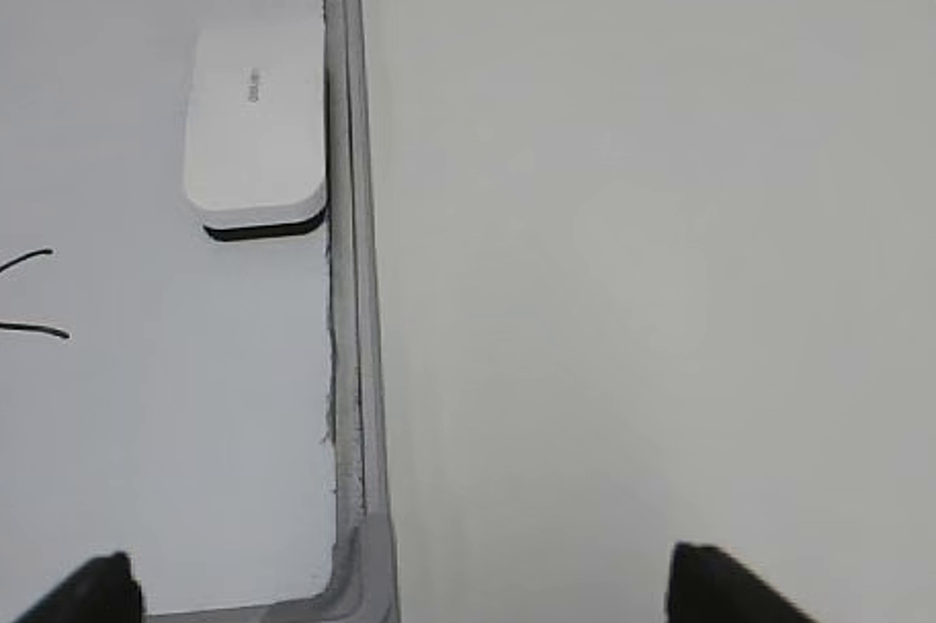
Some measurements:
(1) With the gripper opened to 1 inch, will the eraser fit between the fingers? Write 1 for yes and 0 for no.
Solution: 0
